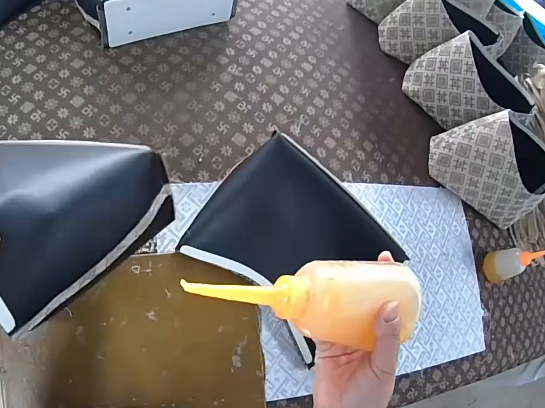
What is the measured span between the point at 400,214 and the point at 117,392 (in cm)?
61.8

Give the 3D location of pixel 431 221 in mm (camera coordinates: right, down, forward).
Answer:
(350, 23, 800)

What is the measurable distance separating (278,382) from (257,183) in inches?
12.38

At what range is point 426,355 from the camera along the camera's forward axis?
69.0 cm

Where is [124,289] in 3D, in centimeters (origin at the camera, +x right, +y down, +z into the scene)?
(-21.7, 12.5, 53.6)

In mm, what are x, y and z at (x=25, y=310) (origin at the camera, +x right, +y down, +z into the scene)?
(-215, 91, 283)

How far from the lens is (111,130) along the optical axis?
24.84 inches

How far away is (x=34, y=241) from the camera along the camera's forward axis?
29.2cm

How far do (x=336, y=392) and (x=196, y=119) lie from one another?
53.4 centimetres

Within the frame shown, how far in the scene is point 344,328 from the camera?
274 millimetres

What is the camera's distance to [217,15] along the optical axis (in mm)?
756

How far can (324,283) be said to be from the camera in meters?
0.264

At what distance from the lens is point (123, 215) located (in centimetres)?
37.4

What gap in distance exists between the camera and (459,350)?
2.389 feet

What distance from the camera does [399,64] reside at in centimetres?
94.8
